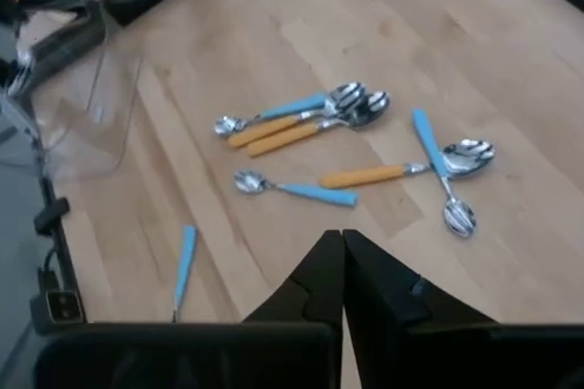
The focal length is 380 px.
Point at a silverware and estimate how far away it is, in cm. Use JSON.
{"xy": [459, 217], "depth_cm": 39.2}
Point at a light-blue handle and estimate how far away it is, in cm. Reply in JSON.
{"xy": [422, 124], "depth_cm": 44.3}
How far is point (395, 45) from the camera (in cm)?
50.3
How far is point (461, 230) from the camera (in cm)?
38.8
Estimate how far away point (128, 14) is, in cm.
65.5
